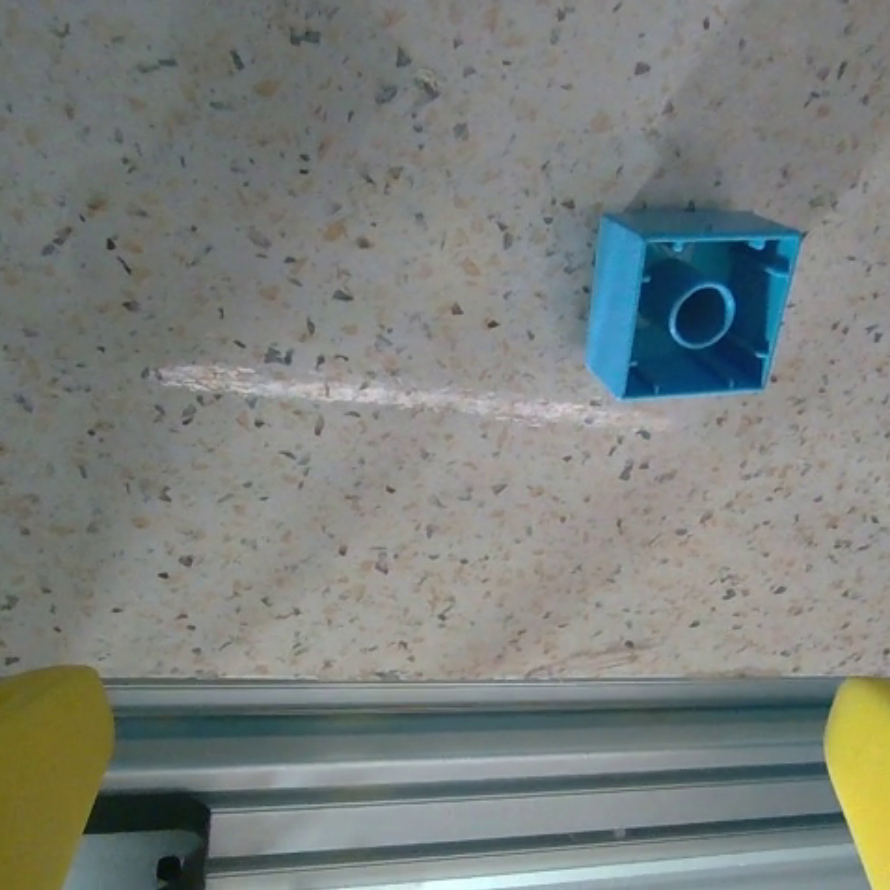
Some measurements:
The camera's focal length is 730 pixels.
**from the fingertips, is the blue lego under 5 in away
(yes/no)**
yes

